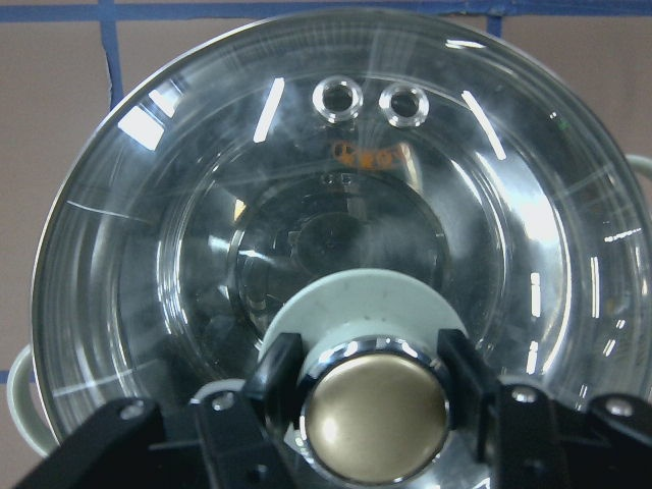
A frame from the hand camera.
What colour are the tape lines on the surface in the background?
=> Blue
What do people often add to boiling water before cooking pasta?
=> Salt
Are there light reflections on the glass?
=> Yes, many bright streaks
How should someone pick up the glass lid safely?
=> Grip it firmly by the knob and lift it slowly, keeping it level.
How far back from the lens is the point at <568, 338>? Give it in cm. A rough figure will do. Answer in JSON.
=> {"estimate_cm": 20}
